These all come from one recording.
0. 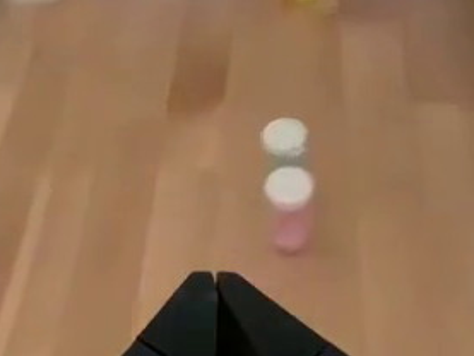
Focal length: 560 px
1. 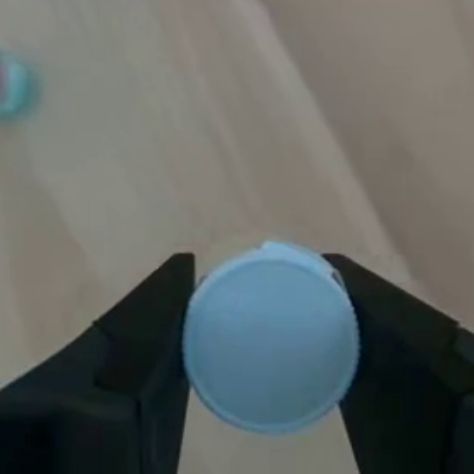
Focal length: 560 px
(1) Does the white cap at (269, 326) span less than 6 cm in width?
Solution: yes
